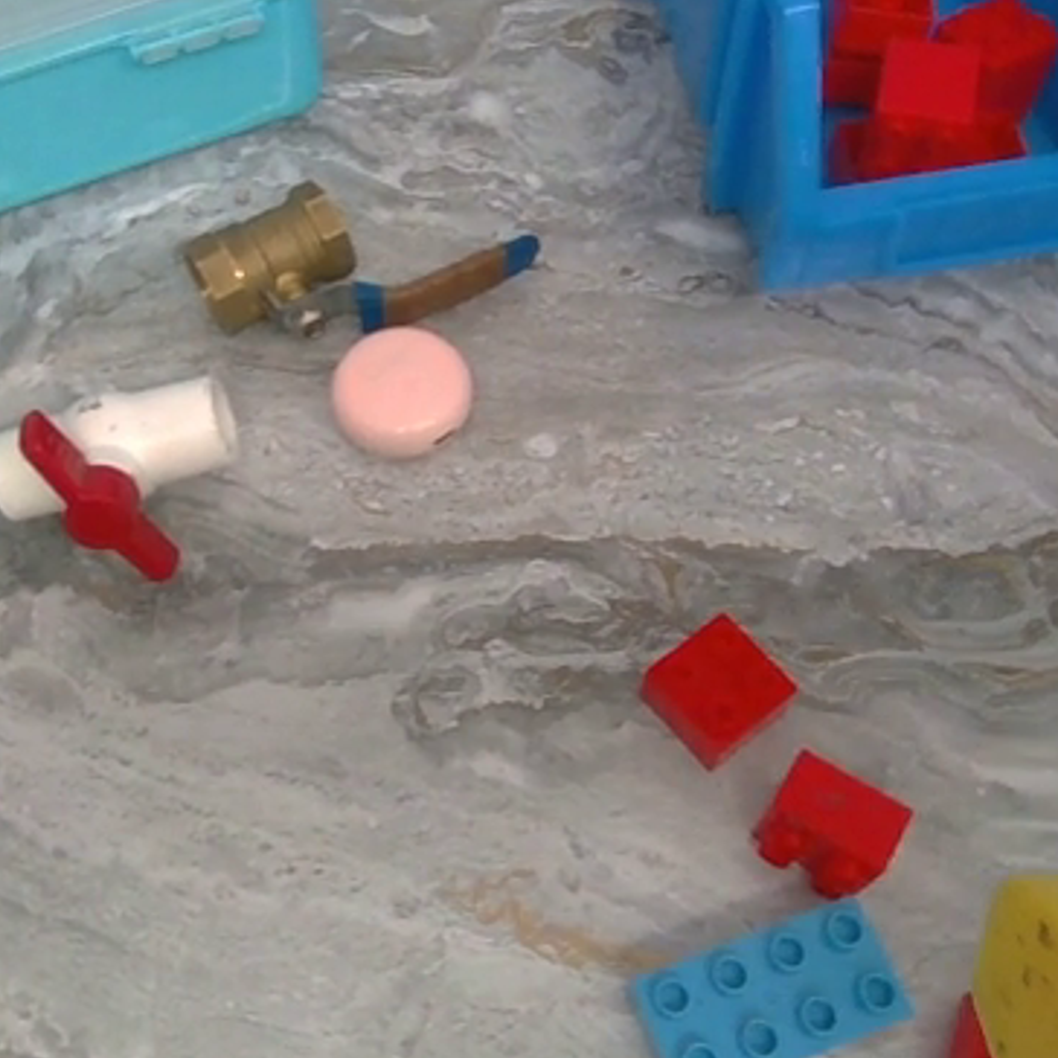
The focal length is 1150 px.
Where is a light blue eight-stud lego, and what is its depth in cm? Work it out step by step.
Position in the image: (768, 998)
Edge pixels: (653, 1046), (886, 954)
Span in pixels = √((886 - 653)² + (1046 - 954)²) = 251 px
True span ≈ 6.5 cm
Depth = focal length × true span / span in pixels = 1150 × 6.5 / 251 = 29.8 cm
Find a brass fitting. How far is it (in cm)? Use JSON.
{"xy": [265, 263], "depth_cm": 41.1}
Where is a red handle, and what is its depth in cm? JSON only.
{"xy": [100, 513], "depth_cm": 35.1}
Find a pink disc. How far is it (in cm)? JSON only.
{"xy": [405, 388], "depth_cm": 39.2}
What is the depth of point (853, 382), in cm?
39.9
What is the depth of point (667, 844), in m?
0.33
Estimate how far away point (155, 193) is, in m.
0.48
